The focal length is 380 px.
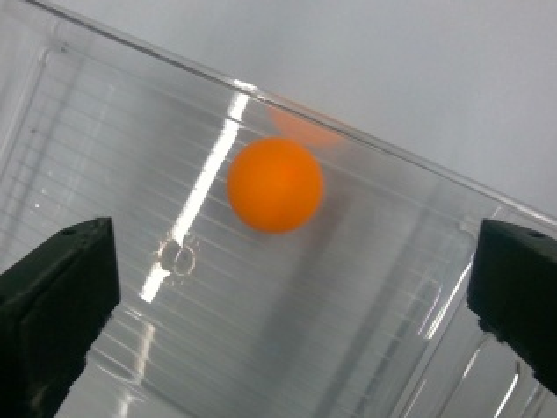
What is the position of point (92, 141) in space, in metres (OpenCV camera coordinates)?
(-0.105, -0.038, 0.209)

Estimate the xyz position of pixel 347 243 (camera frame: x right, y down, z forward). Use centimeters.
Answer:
(3.3, 1.7, 18.7)

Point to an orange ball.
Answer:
[276,185]

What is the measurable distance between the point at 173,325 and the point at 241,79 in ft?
0.444

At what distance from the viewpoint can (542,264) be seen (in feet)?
0.251

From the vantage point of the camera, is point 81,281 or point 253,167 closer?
point 81,281

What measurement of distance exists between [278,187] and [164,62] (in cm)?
10.6

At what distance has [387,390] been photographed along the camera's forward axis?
18.5 centimetres

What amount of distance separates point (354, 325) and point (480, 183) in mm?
88

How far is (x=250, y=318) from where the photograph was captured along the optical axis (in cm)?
19.6

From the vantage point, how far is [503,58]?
0.174 m

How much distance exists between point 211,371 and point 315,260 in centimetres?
8.2

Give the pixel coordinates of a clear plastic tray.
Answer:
(46,148)

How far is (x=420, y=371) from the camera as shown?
0.183 meters

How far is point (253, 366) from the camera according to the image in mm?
196

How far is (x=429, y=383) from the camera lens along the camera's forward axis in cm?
18.3

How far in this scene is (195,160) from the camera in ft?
0.651

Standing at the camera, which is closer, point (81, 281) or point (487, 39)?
point (81, 281)

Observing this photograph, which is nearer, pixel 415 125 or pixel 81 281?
pixel 81 281
